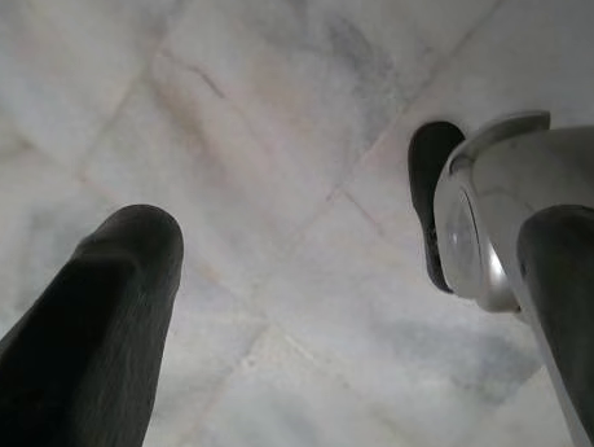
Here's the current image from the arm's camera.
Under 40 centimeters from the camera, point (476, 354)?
no
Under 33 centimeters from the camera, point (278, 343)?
no
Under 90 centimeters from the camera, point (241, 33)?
yes
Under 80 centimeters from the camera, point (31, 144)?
yes
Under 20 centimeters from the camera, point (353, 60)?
no
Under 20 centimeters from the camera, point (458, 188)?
no
